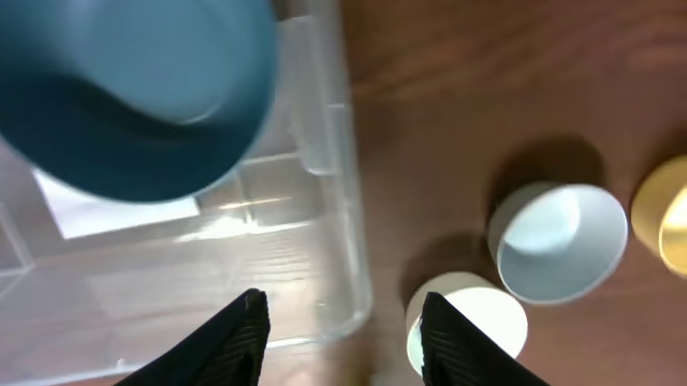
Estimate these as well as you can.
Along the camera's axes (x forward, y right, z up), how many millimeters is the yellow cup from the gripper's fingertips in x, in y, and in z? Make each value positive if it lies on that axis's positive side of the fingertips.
(220, 292, 23)
